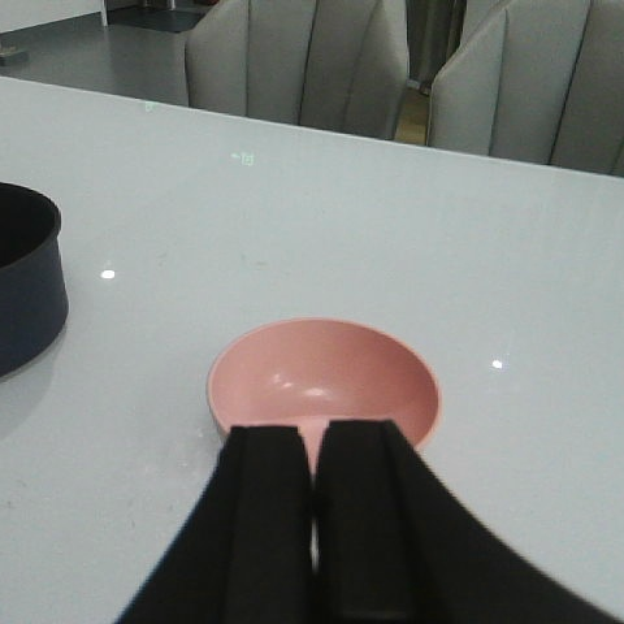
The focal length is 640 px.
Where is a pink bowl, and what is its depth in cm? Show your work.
Position in the image: (306, 373)
Edge pixels: (212, 411), (428, 368)
Size in the image = √((428 − 212)² + (411 − 368)²) = 220 px
True size ≈ 13.1 cm
Depth = focal length × true size ÷ size in the image = 640 × 13.1 ÷ 220 = 38.1 cm
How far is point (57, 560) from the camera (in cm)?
33.4
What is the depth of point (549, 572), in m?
0.34
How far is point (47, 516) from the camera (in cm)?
35.6
